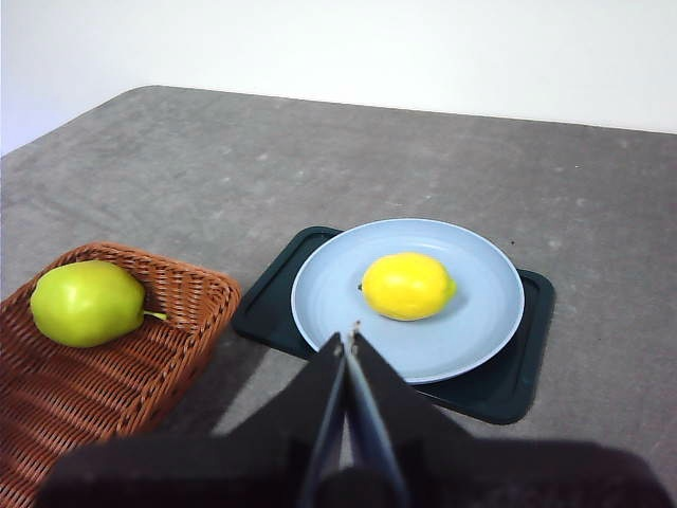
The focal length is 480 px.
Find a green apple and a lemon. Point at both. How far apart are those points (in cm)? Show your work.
Green apple: pixel (87, 305), depth ≈ 38.4 cm
Lemon: pixel (407, 287), depth ≈ 38.5 cm
Difference across the image ≈ 25.7 cm
Depth difference = 38.5 − 38.4 = 0.1 cm
Distance = √(difference across the image² + depth difference²) = √(25.7² + 0.1²) = 25.7 cm
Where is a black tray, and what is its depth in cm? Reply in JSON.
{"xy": [508, 385], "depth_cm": 36.5}
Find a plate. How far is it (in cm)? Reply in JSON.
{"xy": [482, 316], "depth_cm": 41.1}
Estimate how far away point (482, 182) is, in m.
0.596
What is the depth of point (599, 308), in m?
0.422
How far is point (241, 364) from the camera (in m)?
0.413
